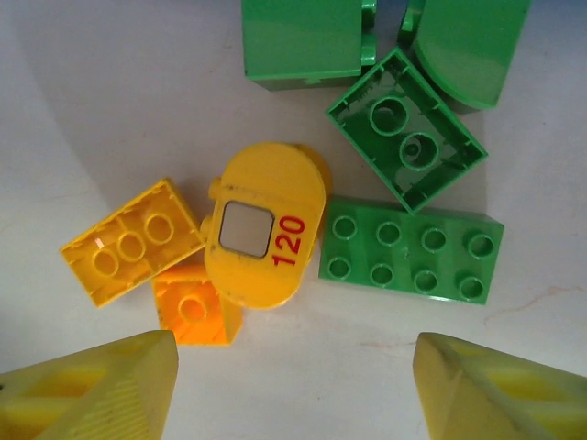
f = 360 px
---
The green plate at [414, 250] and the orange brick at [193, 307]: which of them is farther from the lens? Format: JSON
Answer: {"answer": "orange brick"}
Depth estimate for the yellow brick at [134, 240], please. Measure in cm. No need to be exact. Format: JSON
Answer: {"answer_cm": 15}
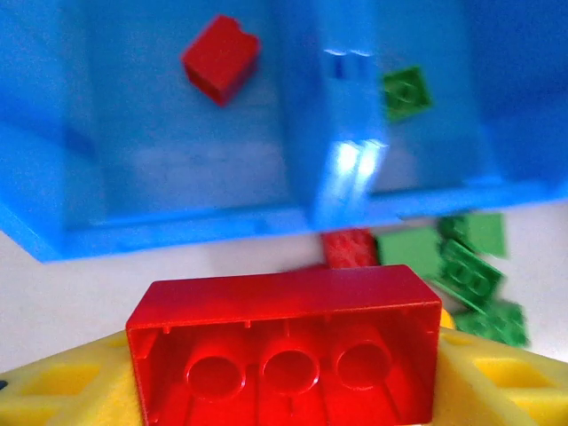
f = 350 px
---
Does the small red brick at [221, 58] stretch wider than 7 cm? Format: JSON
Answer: {"answer": false}
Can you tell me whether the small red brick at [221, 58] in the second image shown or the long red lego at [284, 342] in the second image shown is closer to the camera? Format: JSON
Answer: {"answer": "long red lego"}
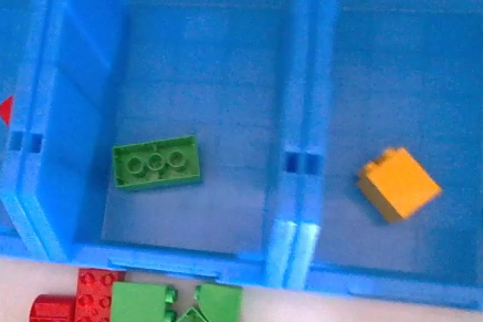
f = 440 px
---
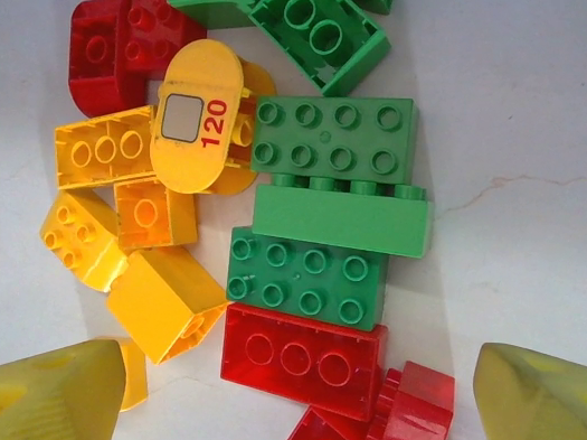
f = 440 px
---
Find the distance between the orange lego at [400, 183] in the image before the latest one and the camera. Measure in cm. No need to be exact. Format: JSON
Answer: {"answer_cm": 29}
